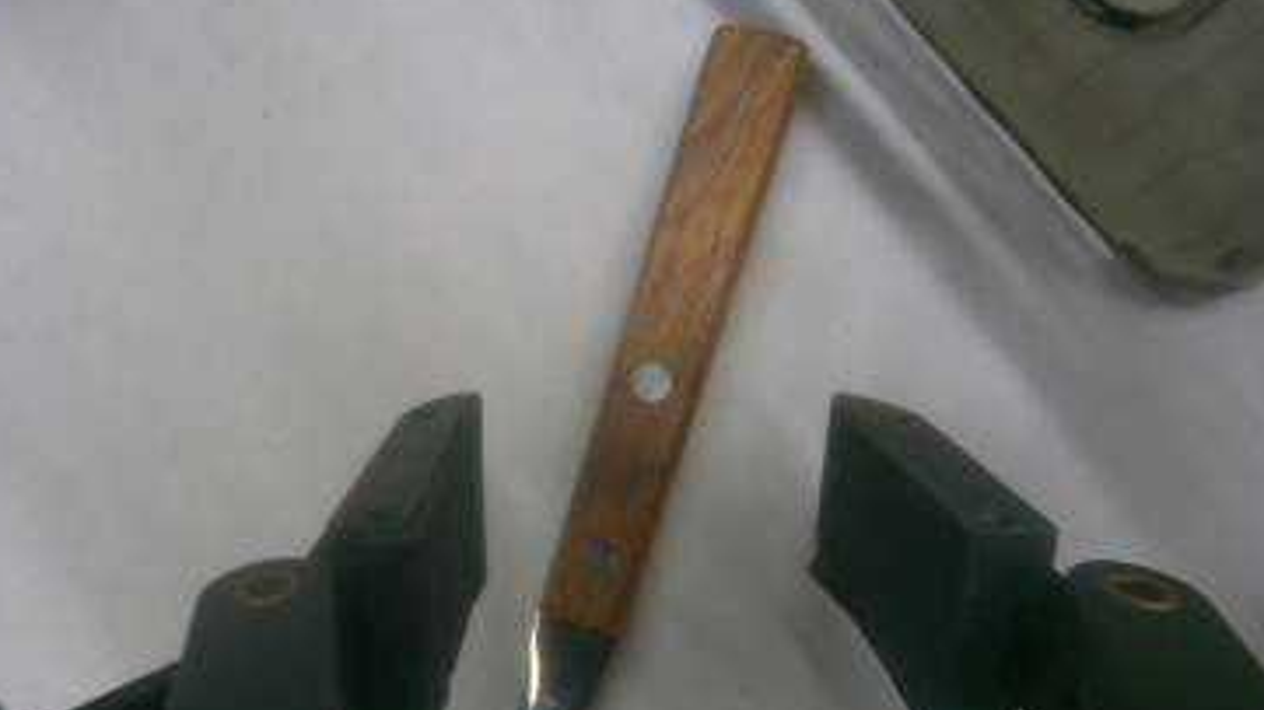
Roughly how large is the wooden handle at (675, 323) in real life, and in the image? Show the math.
Real size ≈ 9.7 cm
Endpoints: (584, 624), (765, 28)
Size in pixels = √((765 - 584)² + (624 - 28)²) = 623 px
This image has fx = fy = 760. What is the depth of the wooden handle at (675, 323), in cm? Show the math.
Depth = focal length · real size / size in pixels = 760 · 9.7 / 623 = 11.8 cm
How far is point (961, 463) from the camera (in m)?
0.079
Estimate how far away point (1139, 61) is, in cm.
9.2
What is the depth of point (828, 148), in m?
0.128
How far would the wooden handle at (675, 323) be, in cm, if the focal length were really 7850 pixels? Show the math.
Depth = focal length · real size / size in pixels = 7850 · 9.7 / 623 = 122.2 cm
